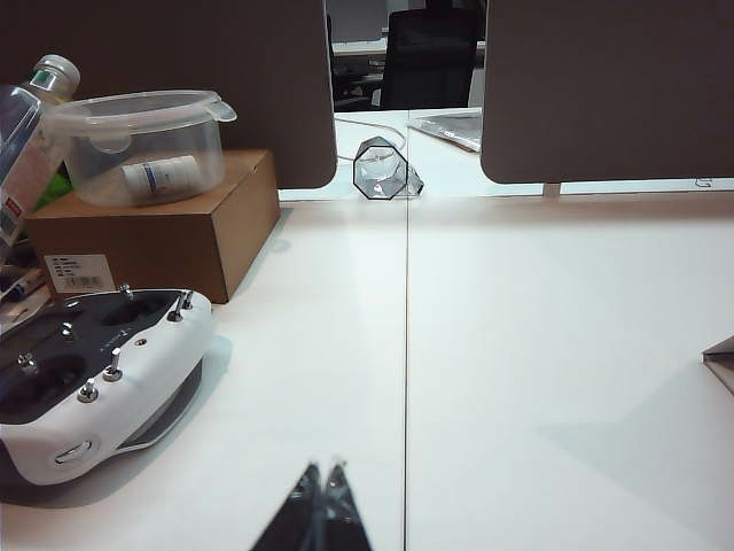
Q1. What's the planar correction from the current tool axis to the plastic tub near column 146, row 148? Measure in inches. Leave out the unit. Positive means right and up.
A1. (-7.8, -1.8)

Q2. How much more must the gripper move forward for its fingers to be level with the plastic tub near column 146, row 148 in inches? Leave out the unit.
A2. 15.4

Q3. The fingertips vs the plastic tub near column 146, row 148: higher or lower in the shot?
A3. lower

